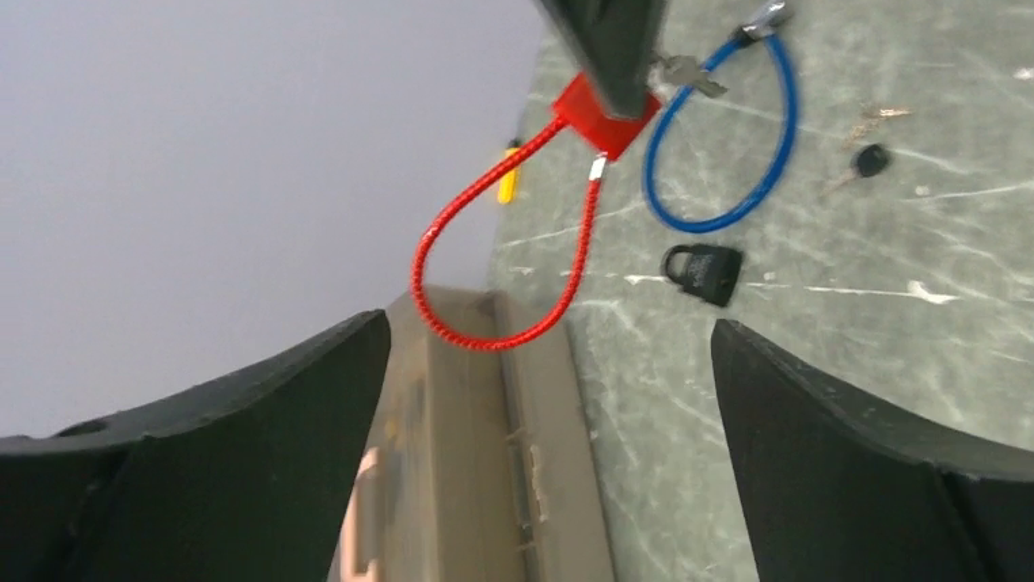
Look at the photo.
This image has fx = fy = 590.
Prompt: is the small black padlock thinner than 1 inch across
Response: No

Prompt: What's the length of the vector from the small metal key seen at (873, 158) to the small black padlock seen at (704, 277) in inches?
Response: roughly 7.0 inches

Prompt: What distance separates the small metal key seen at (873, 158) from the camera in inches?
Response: Roughly 19.4 inches from the viewpoint.

